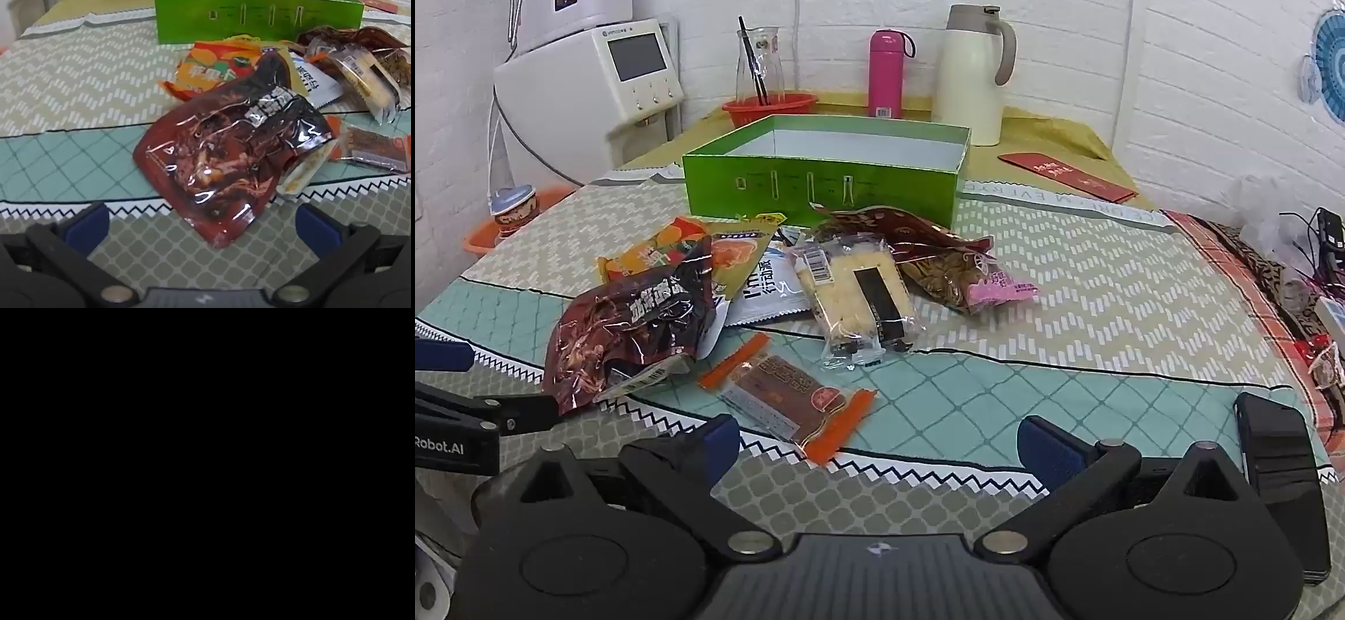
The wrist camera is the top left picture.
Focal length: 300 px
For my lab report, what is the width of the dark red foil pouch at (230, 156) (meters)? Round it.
0.13 m
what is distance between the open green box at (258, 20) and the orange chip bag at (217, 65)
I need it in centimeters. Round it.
13 cm
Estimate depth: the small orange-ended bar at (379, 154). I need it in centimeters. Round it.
22 cm
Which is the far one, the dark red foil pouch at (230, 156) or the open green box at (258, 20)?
the open green box
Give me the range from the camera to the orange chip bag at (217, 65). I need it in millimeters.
272 mm
